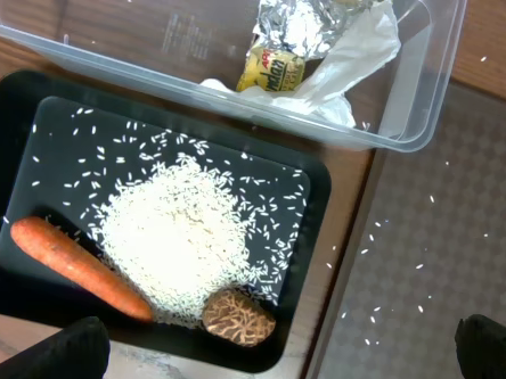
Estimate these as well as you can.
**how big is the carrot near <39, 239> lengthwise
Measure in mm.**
approx. 136 millimetres

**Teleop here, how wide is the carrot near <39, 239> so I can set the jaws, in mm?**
approx. 24 millimetres

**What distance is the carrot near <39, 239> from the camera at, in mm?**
approx. 297 millimetres

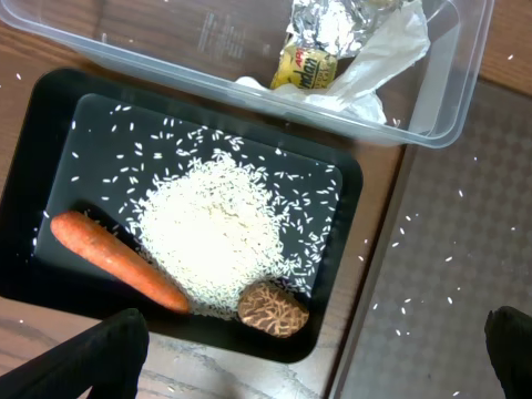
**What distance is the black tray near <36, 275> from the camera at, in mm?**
approx. 317 millimetres

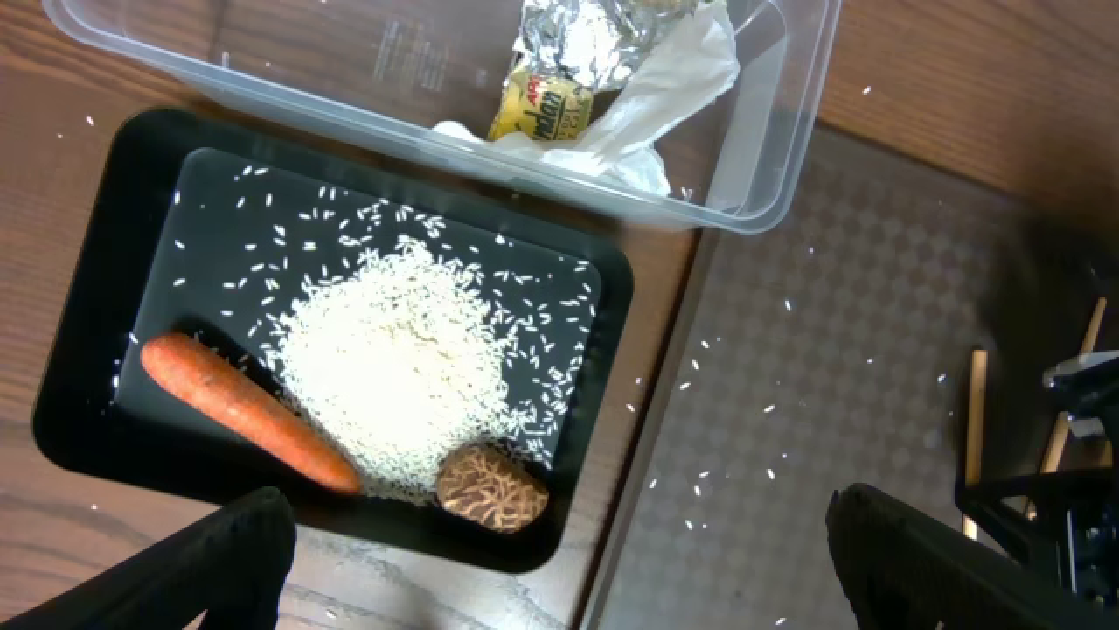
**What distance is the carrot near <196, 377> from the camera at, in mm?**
approx. 298 millimetres

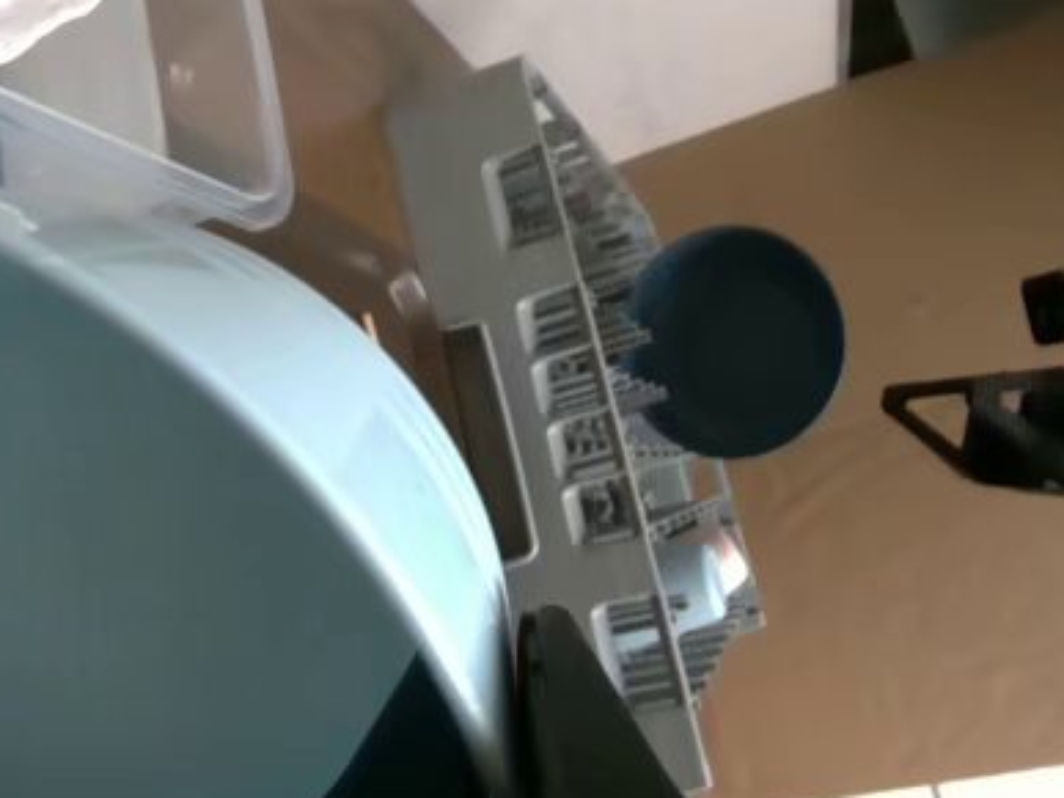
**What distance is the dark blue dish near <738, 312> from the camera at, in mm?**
approx. 795 millimetres

